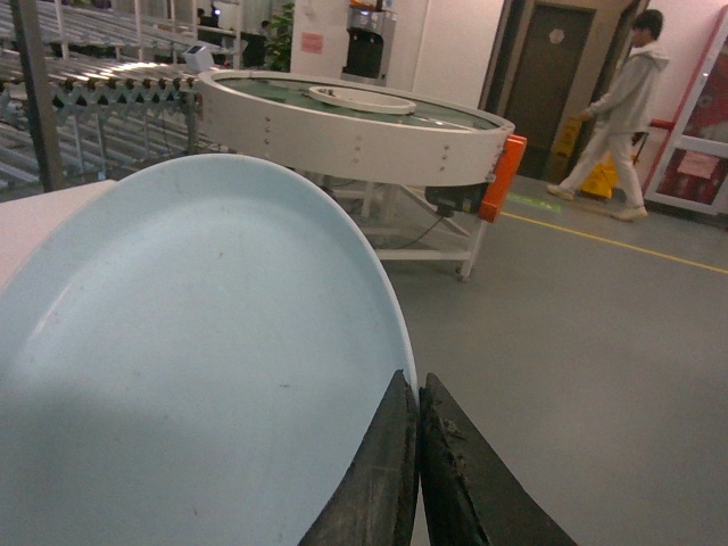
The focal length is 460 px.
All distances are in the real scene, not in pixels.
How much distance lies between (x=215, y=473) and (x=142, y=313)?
0.067 metres

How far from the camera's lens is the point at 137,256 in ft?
0.557

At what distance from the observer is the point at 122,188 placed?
0.160 meters

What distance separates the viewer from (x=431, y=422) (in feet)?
0.274

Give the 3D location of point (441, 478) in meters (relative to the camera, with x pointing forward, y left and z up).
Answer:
(0.076, -0.012, -0.033)

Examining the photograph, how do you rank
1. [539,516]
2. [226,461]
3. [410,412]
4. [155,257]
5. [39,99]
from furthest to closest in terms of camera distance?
[39,99]
[155,257]
[226,461]
[410,412]
[539,516]

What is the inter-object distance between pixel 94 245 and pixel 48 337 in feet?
0.123

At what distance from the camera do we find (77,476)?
0.148 meters

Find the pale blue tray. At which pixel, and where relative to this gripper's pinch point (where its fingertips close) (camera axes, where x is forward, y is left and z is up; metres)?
(193, 363), offset (0.048, 0.067, -0.003)

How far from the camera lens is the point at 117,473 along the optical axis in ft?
0.475

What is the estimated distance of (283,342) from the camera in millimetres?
138

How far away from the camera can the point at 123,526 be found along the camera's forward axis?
0.135 m

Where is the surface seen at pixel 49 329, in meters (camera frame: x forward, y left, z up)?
(0.168, 0.118, -0.017)

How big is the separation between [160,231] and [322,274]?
0.071m

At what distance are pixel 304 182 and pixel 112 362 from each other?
96 millimetres

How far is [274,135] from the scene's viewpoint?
5.823 feet

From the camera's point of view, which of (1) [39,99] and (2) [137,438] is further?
(1) [39,99]

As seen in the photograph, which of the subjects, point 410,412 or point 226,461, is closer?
point 410,412
